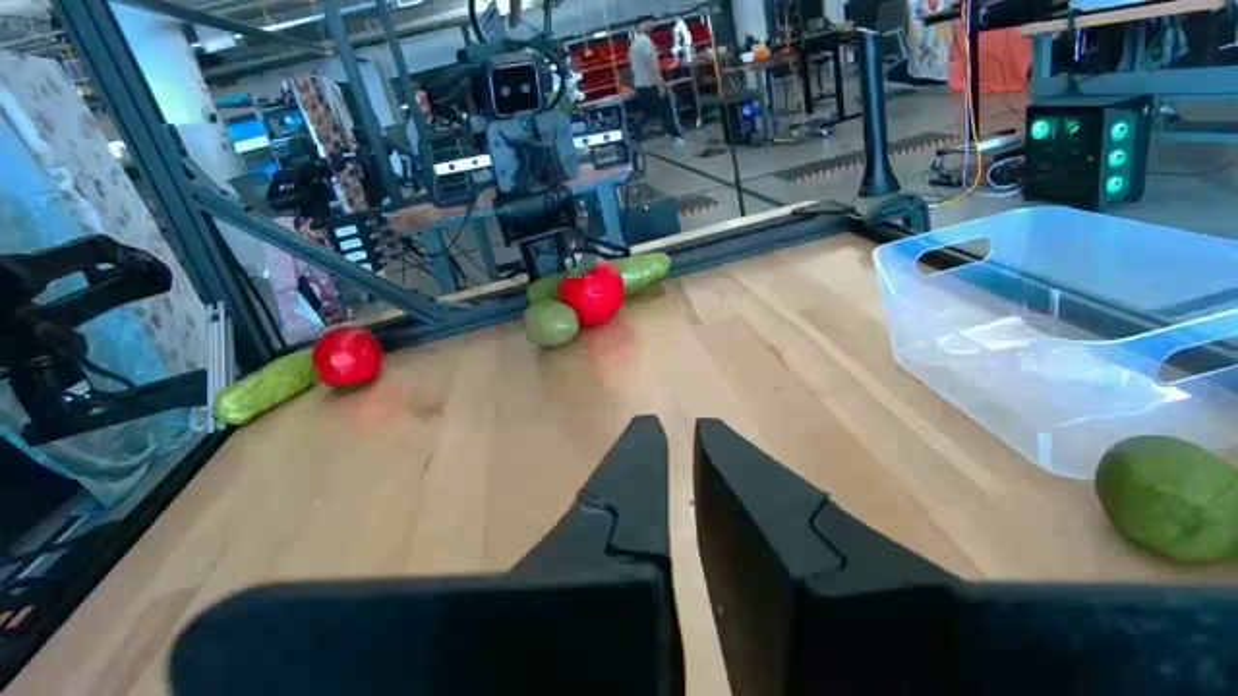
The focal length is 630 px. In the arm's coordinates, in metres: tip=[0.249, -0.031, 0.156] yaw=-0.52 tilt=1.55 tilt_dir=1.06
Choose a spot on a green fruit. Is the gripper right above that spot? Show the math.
Green fruit: pixel (1171, 493)
Spot straight below the gripper: below the picture
Offset right in the picture ≈ 0.189 m
Offset up in the picture ≈ 0.119 m
Picture right, in the arm's axes = (cos(yaw), sin(yaw)) = (cos(-0.52), sin(-0.52)) = (0.868, -0.497)
Picture up, in the arm's axes = (-sin(yaw), cos(yaw)) = (0.497, 0.868)
Move = offset right × picture right + offset up × picture up = 0.189 × (0.868, -0.497) + 0.119 × (0.497, 0.868) = (0.223, 0.009) m
New position = tip + move = (0.249, -0.031) + (0.223, 0.009) = (0.472, -0.022) m
Length of the move = √(0.223² + 0.009²) = 0.223 m
Lined up (within 0.02 m)? 0.223 ≥ 0.02, so no
